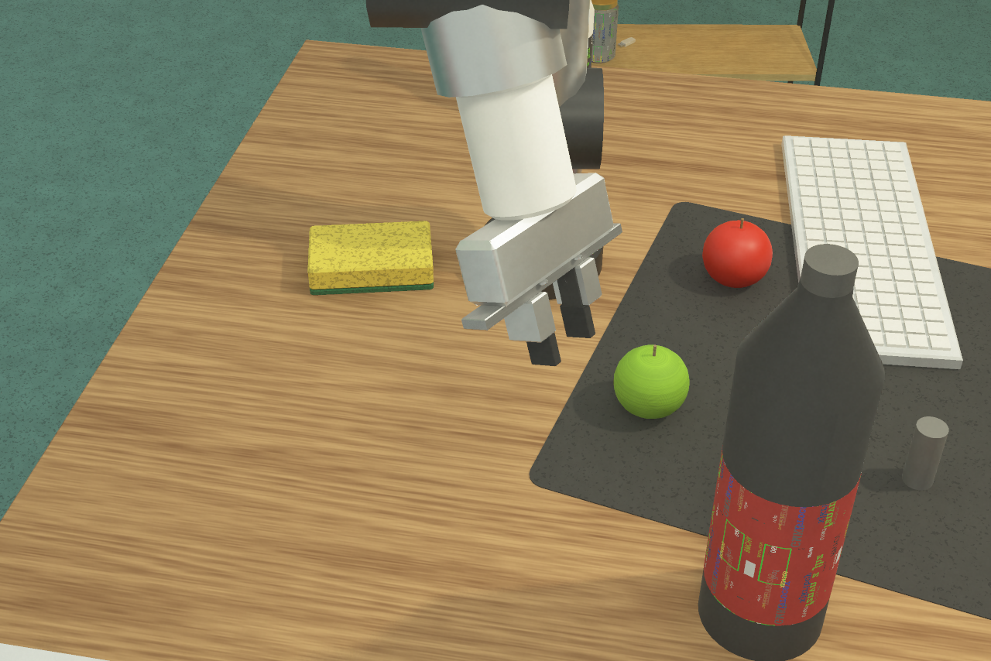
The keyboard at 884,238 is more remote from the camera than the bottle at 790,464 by 48.2 cm.
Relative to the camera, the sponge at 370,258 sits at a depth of 122.3 cm.
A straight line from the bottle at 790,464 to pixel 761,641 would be 16.8 cm long.
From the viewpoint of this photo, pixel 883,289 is 120.6 cm away.
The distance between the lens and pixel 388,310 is 120.9 cm.
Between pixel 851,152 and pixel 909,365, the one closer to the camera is pixel 909,365.
